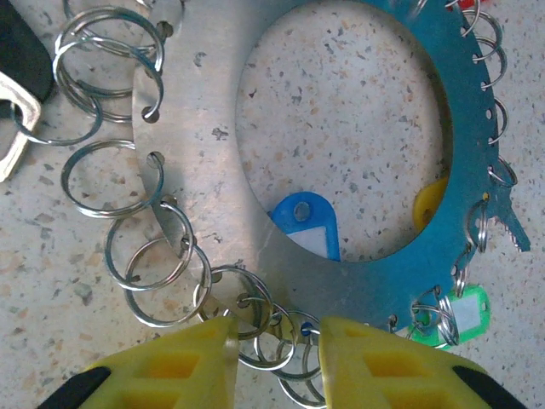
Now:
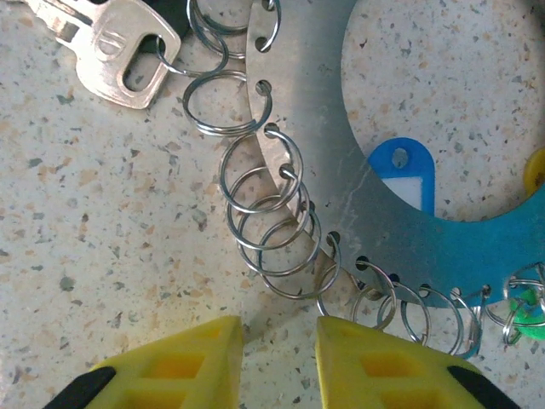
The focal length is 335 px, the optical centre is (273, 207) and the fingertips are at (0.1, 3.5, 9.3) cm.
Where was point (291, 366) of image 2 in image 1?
out of view
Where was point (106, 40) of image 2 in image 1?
out of view
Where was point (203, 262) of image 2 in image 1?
[90, 338]
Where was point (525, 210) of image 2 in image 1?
[421, 240]
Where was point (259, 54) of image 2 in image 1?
[147, 125]
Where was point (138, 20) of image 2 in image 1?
out of view
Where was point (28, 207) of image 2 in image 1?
out of view
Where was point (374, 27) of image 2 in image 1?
[263, 76]
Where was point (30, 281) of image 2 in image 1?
out of view
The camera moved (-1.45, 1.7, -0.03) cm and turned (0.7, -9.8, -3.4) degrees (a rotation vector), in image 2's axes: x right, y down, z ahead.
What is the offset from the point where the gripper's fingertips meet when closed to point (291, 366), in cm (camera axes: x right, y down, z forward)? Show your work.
Match in image 1: out of view, so can't triangulate
Estimated depth ≈ 10.0 cm
Right of the camera = (x - centre x) * depth / focal length = (291 - 273) * 10.0 / 335 = 0.5 cm
Down from the camera = (y - centre y) * depth / focal length = (366 - 207) * 10.0 / 335 = 4.7 cm
Offset = (right, down, depth) - fingertips = (0.5, 4.7, 10.0) - (0.1, 3.5, 9.3) = (0.4, 1.2, 0.7) cm
Would the fingertips close on that exact spot? maybe
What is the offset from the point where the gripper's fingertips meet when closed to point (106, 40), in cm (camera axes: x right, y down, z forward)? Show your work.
Match in image 1: out of view, so can't triangulate
Estimated depth ≈ 8.1 cm
Right of the camera = (x - centre x) * depth / focal length = (106 - 273) * 8.1 / 335 = -4.0 cm
Down from the camera = (y - centre y) * depth / focal length = (40 - 207) * 8.1 / 335 = -4.0 cm
Offset = (right, down, depth) - fingertips = (-4.0, -4.0, 8.1) - (0.1, 3.5, 9.3) = (-4.1, -7.5, -1.2) cm
Would the fingertips close on that exact spot? no
